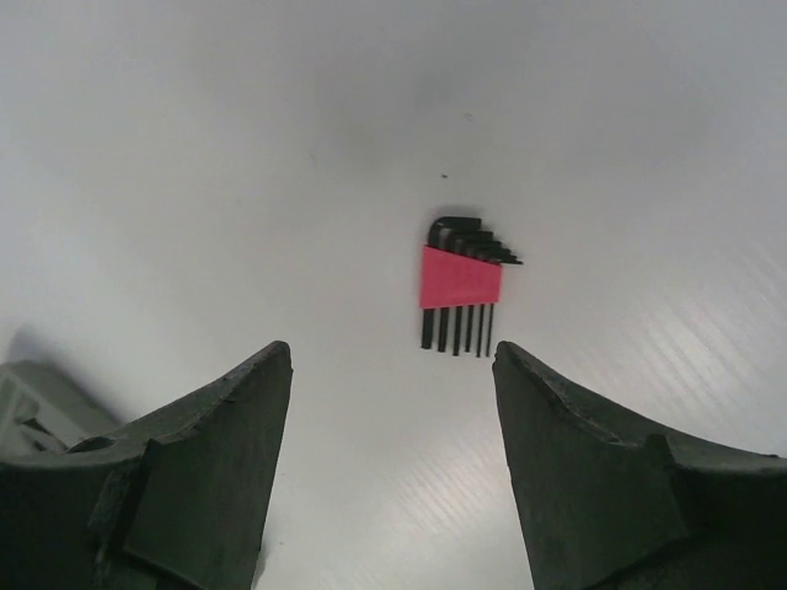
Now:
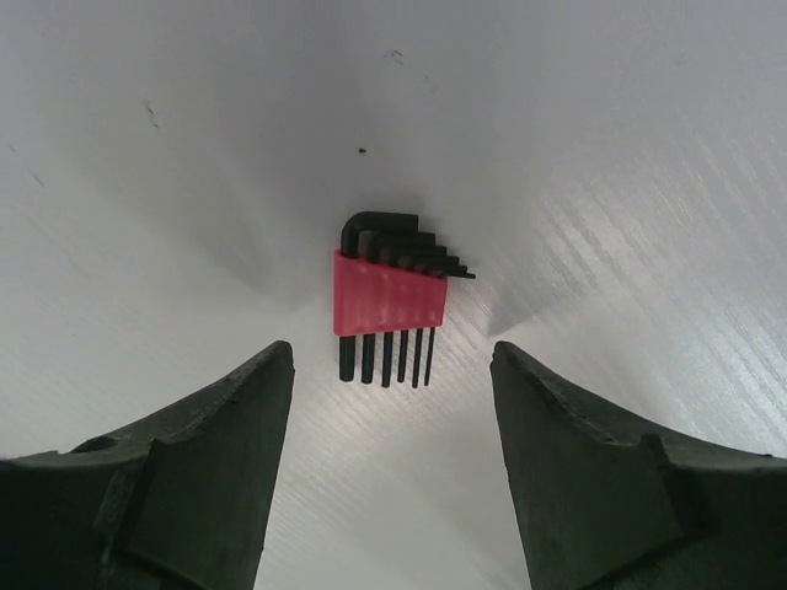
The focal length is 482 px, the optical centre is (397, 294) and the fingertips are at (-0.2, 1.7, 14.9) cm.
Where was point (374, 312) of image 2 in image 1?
[449, 290]
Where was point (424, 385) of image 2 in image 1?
[486, 355]
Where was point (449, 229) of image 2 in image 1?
[502, 229]
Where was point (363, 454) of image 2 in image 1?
[438, 415]
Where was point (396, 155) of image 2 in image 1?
[467, 178]
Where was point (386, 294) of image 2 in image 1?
[457, 276]
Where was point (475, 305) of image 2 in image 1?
[525, 286]
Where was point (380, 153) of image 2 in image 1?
[455, 176]
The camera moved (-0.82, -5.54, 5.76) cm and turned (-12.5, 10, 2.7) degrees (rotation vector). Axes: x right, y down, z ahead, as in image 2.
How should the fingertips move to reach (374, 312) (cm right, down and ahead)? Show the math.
In image 1: (449, 290)
Lens distortion: small
With the camera's turn undone = (449, 290) rotated by (12.5, -10, -2.7) degrees = (362, 182)
Disparity in y = 182 - 312 = -130 px
Pixels from centre = 182 - 294 = -112 px
Depth = (focal length * move down - pixels from centre * move ahead) / disparity = (482 * (-5.54) - (-112) * 5.76) / (-130) = (-2670.28 - (-645.12)) / (-130) = -2025.16 / (-130) = 15.6 cm
Right of the camera = (x - centre x) * depth / focal length = (374 - 397) * 15.6 / 482 = -0.7 cm
Down from the camera = (y - centre y) * depth / focal length = (312 - 294) * 15.6 / 482 = 0.6 cm
From the fingertips = (right, down, depth) - fingertips = (-0.7, 0.6, 15.6) - (-0.2, 1.7, 14.9) = (-0.5, -1.1, 0.7) cm
Between the fingers? maybe
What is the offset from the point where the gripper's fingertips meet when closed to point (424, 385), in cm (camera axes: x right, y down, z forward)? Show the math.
In image 1: (486, 355)
Lens distortion: small
With the camera's turn undone = (486, 355) rotated by (12.5, -10, -2.7) degrees = (401, 247)
Disparity in y = 247 - 385 = -138 px
Pixels from centre = 247 - 294 = -47 px
Depth = (focal length * move down - pixels from centre * move ahead) / disparity = (482 * (-5.54) - (-47) * 5.76) / (-138) = (-2670.28 - (-270.72)) / (-138) = -2399.56 / (-138) = 17.4 cm
Right of the camera = (x - centre x) * depth / focal length = (424 - 397) * 17.4 / 482 = 1.0 cm
Down from the camera = (y - centre y) * depth / focal length = (385 - 294) * 17.4 / 482 = 3.3 cm
From the fingertips = (right, down, depth) - fingertips = (1.0, 3.3, 17.4) - (-0.2, 1.7, 14.9) = (1.2, 1.6, 2.5) cm
Between the fingers? no
